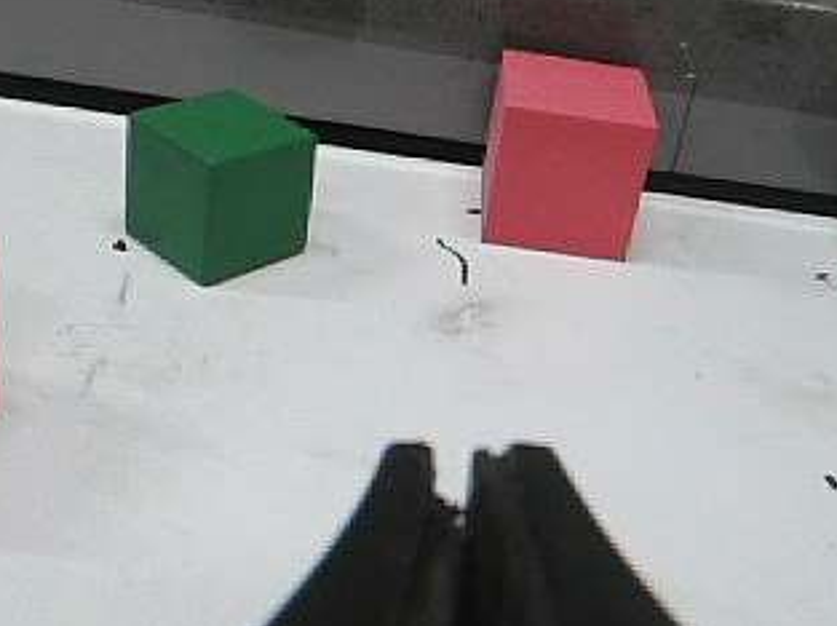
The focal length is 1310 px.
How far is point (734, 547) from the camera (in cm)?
38.6
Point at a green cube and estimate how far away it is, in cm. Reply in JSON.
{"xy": [217, 167], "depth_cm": 44.1}
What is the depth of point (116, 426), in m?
0.389
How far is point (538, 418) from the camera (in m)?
0.426
